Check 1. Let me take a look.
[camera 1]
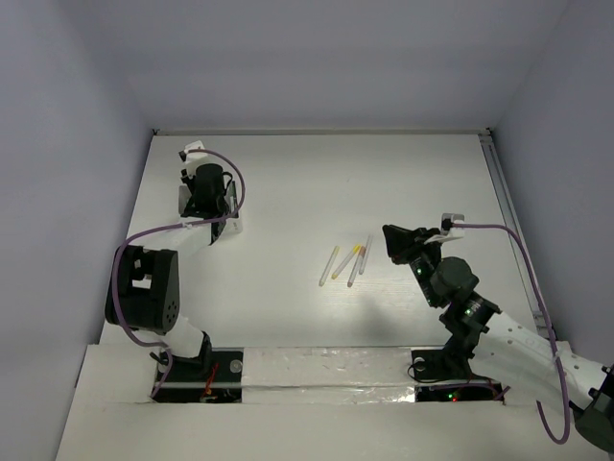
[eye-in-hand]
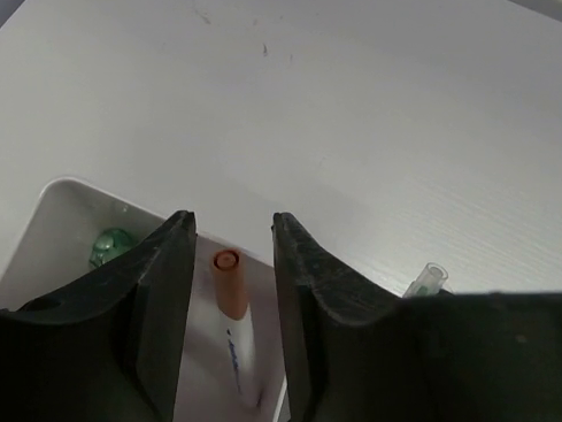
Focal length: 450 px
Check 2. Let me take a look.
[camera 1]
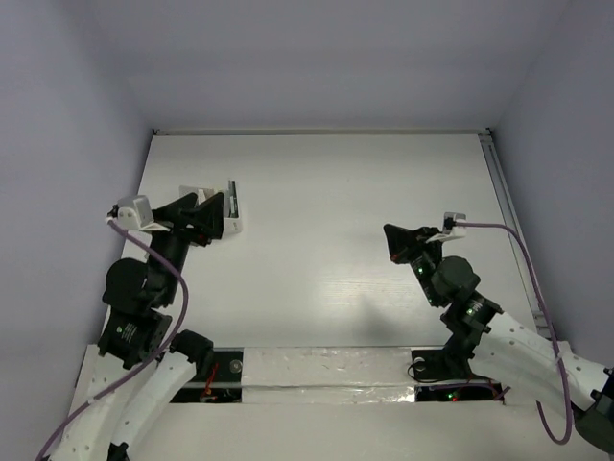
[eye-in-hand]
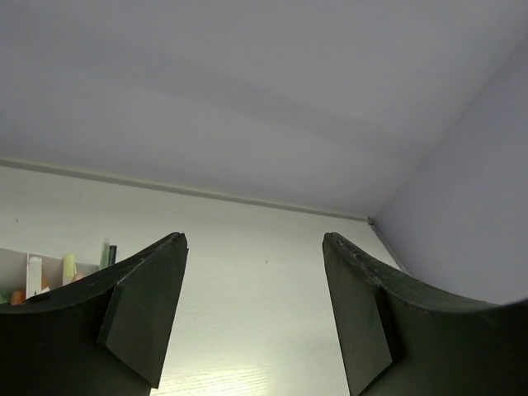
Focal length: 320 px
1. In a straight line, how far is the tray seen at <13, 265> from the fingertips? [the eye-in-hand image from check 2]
Close to 36.1 cm.
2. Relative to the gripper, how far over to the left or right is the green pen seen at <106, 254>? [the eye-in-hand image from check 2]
Probably 20.7 cm to the left.
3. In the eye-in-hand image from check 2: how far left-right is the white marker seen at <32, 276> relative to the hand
For the white marker seen at <32, 276>: 25.5 cm to the left.
